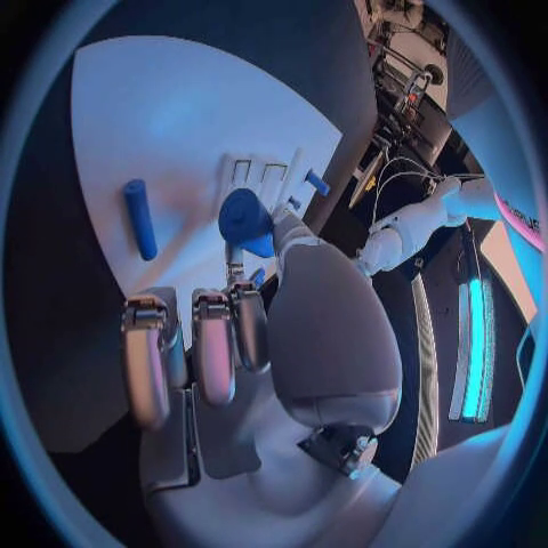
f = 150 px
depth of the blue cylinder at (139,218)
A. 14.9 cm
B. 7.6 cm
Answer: B. 7.6 cm
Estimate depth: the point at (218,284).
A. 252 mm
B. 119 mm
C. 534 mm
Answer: A. 252 mm
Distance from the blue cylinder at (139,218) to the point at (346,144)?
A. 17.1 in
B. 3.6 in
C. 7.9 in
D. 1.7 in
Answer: A. 17.1 in
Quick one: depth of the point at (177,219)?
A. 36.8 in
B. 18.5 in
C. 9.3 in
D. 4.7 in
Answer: D. 4.7 in
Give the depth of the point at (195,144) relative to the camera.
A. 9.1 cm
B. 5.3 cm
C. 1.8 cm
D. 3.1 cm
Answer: A. 9.1 cm
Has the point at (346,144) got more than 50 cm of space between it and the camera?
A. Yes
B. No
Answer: B. No
